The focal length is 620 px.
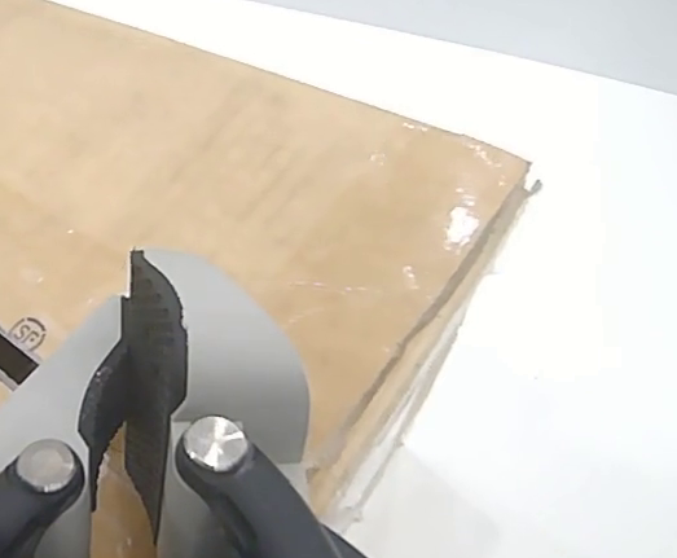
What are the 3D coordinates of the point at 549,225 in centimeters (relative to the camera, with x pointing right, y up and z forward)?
(11.4, 2.9, 39.7)

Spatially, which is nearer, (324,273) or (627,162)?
(324,273)

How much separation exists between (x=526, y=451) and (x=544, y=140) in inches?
8.73

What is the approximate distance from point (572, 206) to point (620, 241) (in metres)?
0.033

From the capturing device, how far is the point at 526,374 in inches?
13.03

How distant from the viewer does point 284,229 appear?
0.170 meters

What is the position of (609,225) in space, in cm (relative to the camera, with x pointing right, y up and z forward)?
(14.5, 2.9, 39.9)

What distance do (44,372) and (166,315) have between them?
0.023 meters

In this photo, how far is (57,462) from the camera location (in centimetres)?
7.6

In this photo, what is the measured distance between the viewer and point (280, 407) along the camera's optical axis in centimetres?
9.8

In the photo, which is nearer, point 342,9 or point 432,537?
point 432,537

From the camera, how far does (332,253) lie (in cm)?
16.5

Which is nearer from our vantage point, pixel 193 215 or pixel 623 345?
pixel 193 215

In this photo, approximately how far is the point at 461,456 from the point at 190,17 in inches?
17.78

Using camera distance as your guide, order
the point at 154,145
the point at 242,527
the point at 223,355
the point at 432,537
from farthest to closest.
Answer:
the point at 432,537
the point at 154,145
the point at 223,355
the point at 242,527

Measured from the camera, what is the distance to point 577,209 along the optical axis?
16.04 inches

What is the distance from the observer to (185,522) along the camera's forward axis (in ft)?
0.272

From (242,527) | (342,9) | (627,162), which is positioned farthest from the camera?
(342,9)

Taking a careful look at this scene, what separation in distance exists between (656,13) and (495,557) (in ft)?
6.071

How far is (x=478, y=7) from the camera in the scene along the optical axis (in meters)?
1.813

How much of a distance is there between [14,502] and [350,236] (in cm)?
11.4

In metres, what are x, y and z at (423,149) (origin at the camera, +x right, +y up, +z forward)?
(0.023, 0.037, 0.194)

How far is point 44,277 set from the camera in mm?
151
